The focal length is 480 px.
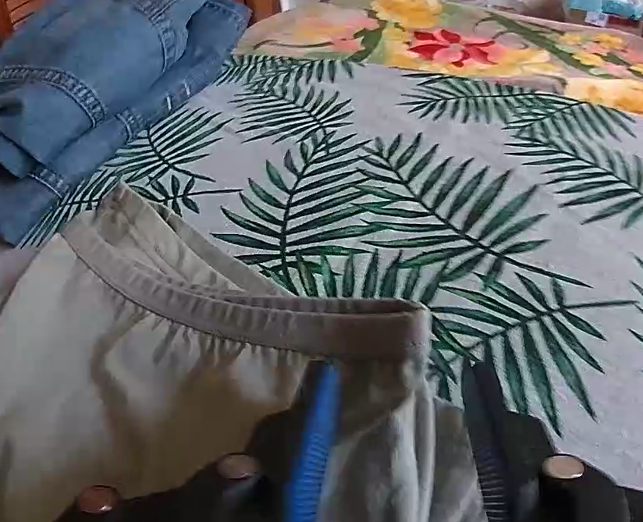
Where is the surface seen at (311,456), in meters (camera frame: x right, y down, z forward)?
(-0.003, 0.038, 0.091)

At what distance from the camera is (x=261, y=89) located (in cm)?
35.1

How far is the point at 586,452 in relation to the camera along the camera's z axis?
13.6 centimetres

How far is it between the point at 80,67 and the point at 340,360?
239 millimetres

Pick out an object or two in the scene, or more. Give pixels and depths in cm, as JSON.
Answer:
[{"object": "bed", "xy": [560, 230], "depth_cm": 20.8}]

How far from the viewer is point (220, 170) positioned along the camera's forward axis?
28.0 centimetres

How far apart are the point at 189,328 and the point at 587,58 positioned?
1.103 meters

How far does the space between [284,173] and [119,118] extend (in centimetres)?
12.9

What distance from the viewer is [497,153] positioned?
0.256 metres

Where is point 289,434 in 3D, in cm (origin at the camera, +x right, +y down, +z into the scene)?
(-0.7, 3.5, 9.4)

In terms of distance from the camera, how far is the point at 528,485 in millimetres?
71

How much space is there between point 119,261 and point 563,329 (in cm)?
18.6

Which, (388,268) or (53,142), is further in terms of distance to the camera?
(53,142)

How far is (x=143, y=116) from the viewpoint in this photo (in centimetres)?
31.6

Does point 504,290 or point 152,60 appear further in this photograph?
point 152,60

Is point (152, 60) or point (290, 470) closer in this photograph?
point (290, 470)

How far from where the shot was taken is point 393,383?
0.464 feet

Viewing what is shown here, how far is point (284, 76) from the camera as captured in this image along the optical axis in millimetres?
364
